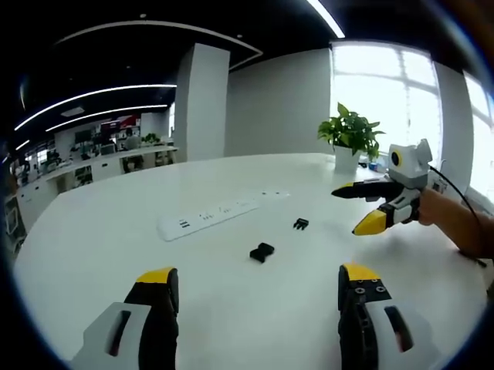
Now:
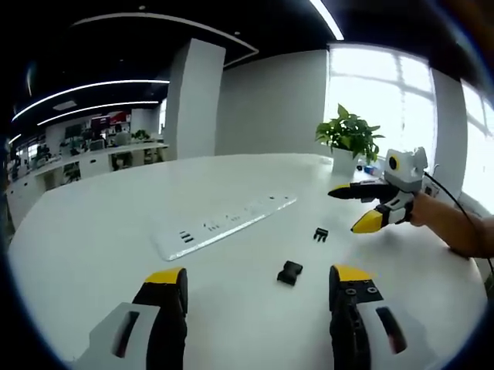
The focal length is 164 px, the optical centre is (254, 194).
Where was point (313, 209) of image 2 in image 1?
[301, 203]
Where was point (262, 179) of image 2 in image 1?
[260, 177]
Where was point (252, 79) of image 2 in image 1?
[258, 80]
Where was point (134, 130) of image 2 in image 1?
[144, 134]
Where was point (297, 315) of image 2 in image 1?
[260, 286]
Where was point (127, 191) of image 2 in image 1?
[138, 190]
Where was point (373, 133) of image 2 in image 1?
[373, 130]
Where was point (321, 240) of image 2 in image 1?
[300, 228]
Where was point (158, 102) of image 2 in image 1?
[167, 106]
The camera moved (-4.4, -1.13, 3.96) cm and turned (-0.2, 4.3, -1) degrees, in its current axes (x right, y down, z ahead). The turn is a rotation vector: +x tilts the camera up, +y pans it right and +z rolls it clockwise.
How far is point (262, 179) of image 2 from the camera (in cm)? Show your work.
Same point in image 1: (260, 177)
Lens distortion: small
Without the rotation = (260, 177) rotated by (0.2, -4.3, 1) degrees = (248, 176)
Shift in x = 248 - 262 = -14 px
Pixels from centre = 248 - 254 = -6 px
Depth = (focal length * move right - pixels from centre * move ahead) / shift = (164 * (-4.4) - (-6) * 3.96) / (-14) = (-721.6 - (-23.76)) / (-14) = -697.84 / (-14) = 49.8 cm
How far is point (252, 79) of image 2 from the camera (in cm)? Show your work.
Same point in image 1: (258, 80)
Lens distortion: too large to triangulate
Depth ~ 258.8 cm
